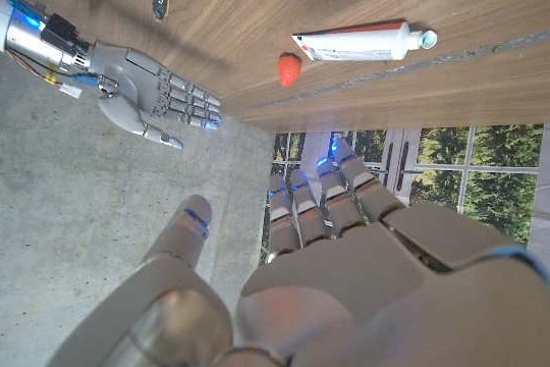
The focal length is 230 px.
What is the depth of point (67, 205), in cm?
67.4
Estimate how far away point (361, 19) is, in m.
0.290
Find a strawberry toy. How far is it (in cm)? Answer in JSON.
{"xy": [286, 69], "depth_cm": 39.8}
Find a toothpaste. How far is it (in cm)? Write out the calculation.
Location: (361, 44)
Opposite edges: (304, 52), (436, 36)
Apparent span = sqrt((436 - 304)**2 + (52 - 36)**2) = 133 px
Physical span ~ 18.5 cm
Depth = focal length * physical span / apparent span = 230 * 18.5 / 133 = 32.0 cm
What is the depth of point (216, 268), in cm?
101.7
